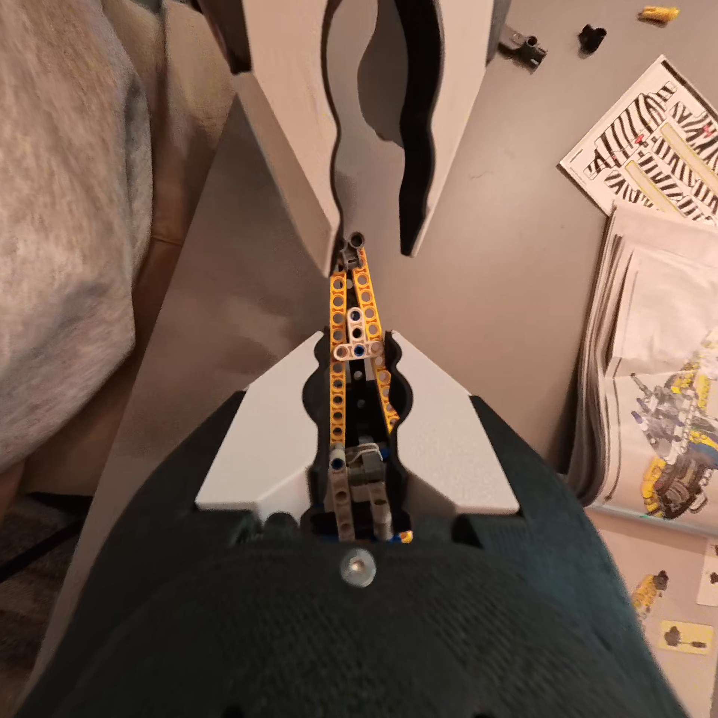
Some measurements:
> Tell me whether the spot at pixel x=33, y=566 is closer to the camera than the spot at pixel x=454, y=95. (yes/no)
no
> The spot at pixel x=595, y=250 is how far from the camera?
around 19.5 cm
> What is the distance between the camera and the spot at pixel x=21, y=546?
around 81.3 cm
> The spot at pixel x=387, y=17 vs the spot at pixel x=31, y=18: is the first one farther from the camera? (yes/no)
no
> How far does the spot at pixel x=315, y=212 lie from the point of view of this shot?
around 9.9 cm
